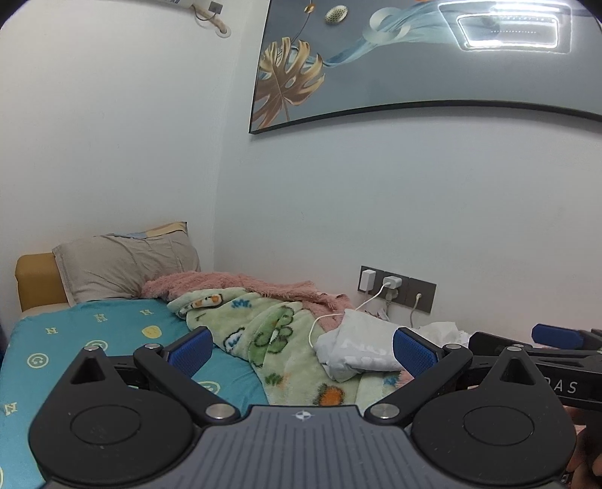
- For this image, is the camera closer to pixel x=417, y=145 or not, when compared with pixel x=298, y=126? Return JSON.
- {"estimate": true}
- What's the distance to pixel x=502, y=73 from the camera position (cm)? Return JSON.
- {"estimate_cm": 48.1}
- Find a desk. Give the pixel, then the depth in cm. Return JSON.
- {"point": null, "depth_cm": null}
